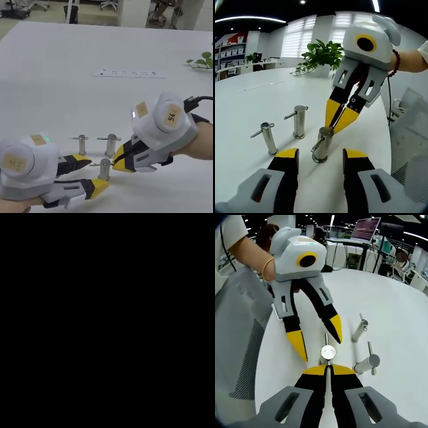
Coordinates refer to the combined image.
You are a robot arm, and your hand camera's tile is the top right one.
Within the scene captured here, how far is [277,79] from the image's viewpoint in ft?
1.794

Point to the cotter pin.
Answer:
[316, 146]

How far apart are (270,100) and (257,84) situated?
0.833 feet

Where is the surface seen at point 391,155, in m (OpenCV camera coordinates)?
(0.186, 0.127, 0.170)

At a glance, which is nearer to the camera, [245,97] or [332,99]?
[332,99]

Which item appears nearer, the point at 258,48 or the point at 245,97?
the point at 245,97

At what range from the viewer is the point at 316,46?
72.2 centimetres

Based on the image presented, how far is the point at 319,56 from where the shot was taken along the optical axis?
71.9 cm

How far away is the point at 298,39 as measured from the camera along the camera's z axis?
9.423ft

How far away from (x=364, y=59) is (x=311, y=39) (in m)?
3.252

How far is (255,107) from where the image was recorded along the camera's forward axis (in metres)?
0.235

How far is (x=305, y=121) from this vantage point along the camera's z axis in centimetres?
22.8

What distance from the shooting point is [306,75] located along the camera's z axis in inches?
30.54

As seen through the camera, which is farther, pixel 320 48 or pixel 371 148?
pixel 320 48

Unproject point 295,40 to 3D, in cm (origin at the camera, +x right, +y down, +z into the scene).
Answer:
(-98.3, -259.8, 293.6)

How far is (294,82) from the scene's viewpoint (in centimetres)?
52.3

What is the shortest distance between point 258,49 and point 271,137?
569.9 centimetres

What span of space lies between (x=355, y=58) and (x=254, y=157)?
23.3 cm
